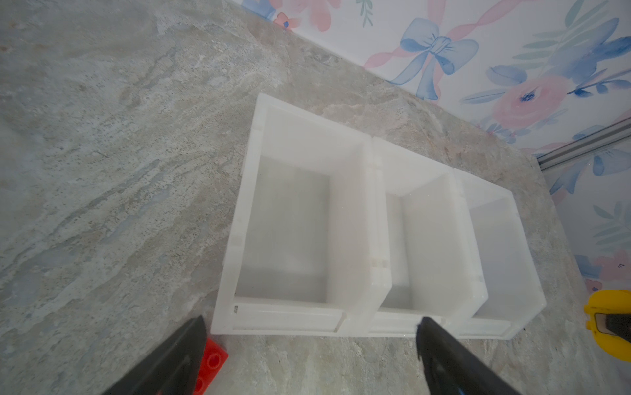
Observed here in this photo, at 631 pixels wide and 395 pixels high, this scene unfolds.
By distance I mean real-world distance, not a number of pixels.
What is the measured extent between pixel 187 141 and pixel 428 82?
0.47 meters

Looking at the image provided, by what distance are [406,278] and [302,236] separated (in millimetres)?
151

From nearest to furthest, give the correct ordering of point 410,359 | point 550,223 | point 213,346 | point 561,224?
point 213,346, point 410,359, point 550,223, point 561,224

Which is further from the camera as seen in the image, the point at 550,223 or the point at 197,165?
the point at 550,223

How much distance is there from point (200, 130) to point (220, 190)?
0.228ft

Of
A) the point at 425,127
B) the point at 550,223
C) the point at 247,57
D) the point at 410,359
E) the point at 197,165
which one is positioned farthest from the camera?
the point at 550,223

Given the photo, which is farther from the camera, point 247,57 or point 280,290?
point 247,57

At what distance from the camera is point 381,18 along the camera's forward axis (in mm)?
367

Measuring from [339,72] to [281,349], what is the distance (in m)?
0.38

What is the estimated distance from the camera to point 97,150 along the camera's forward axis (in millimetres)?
201

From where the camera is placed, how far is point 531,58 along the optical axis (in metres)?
0.41

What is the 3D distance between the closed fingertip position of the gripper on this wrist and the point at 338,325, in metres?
0.12

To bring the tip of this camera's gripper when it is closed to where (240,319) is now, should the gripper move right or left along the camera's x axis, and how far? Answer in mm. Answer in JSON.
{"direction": "left", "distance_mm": 52}

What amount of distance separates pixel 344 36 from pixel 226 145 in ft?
0.98

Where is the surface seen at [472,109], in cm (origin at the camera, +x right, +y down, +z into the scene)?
(37.0, -19.9, 50.7)

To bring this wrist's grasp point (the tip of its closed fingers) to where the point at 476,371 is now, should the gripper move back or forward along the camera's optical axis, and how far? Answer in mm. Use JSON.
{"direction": "back", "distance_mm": 30}

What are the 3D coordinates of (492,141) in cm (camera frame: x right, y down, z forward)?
(42.9, -13.4, 52.2)

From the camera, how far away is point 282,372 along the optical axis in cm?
20.1

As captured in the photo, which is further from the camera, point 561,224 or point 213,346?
point 561,224

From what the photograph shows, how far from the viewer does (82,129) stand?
201 millimetres

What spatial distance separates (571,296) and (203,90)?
73.3cm

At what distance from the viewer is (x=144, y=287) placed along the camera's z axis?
182 millimetres

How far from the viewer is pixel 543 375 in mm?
334

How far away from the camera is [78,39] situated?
226 mm

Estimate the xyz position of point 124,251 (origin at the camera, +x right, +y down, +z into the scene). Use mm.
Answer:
(-156, 38, 184)

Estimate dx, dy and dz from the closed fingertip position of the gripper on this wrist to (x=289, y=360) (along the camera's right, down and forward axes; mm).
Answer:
(-19, 86, 112)

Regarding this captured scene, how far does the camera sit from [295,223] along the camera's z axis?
251 mm
